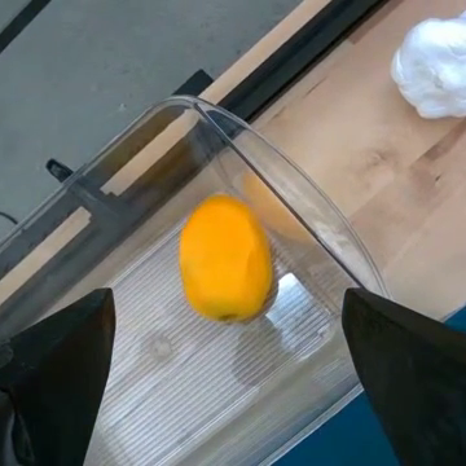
**Question:** Would a rightward swipe starting at the white garlic bulb, as seen by the camera, head toward the orange seen at <225, 260>?
**Answer:** no

**Question:** To narrow the gap between the white garlic bulb and the orange seen at <225, 260> by nudging only the orange seen at <225, 260>, which side of the orange seen at <225, 260> do you touch, right or left, in the camera's view?
**Answer:** left

**Question:** In top-left-origin pixel coordinates, would checking whether the y of the white garlic bulb exceeds the y of the orange seen at <225, 260> return true?
**Answer:** no

